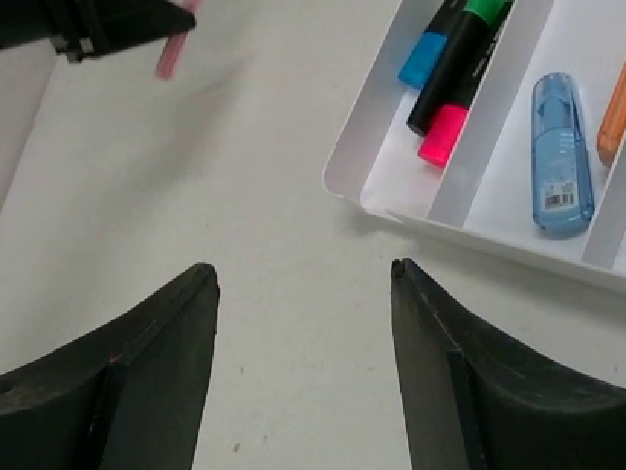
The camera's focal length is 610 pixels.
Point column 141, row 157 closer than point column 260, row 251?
No.

